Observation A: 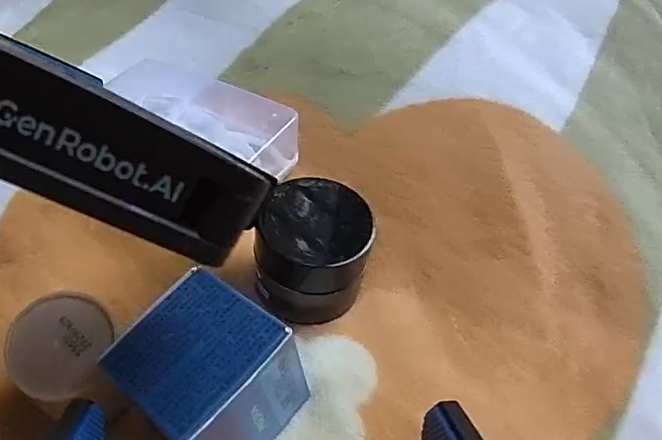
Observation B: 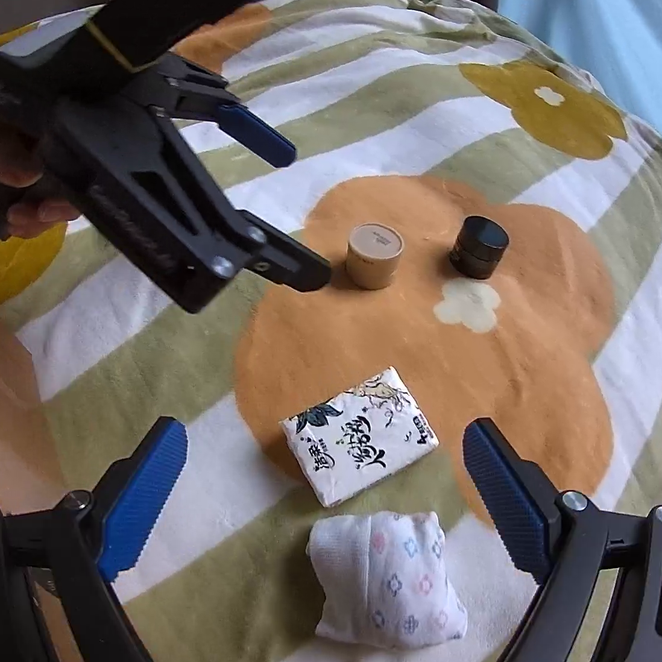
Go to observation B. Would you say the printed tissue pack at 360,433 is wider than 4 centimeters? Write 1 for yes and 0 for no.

1

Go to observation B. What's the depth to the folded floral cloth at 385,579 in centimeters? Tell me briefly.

11.9 centimeters or so.

